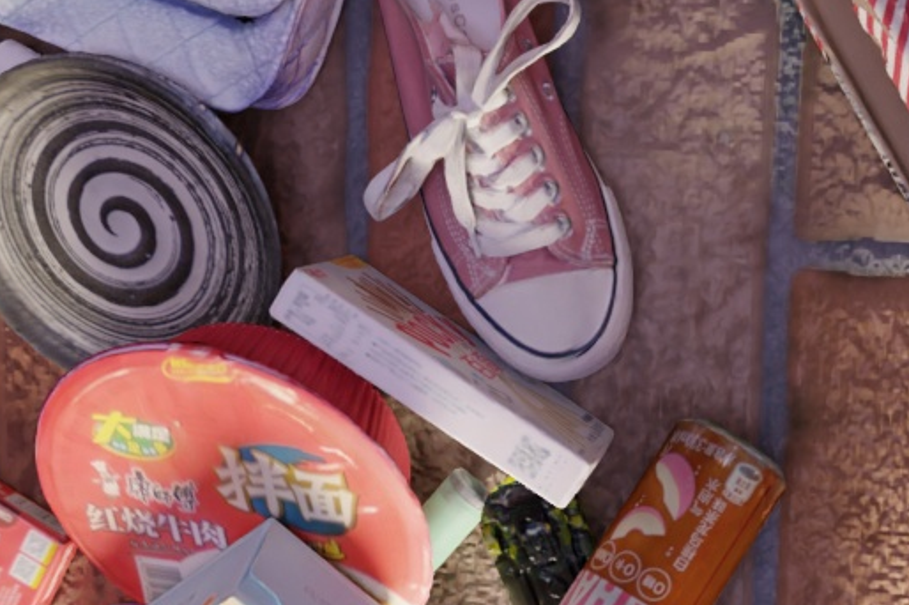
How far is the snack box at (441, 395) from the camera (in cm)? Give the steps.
Opposite edges: (292, 272), (591, 473)
Real span ≈ 16.5 cm
Span in pixels = sqrt((591 - 292)^2 + (473 - 272)^2) = 360 px
Focal length ≈ 1620 px
Distance from the camera = focal length * real span / span in pixels = 1620 * 16.5 / 360 = 74.2 cm
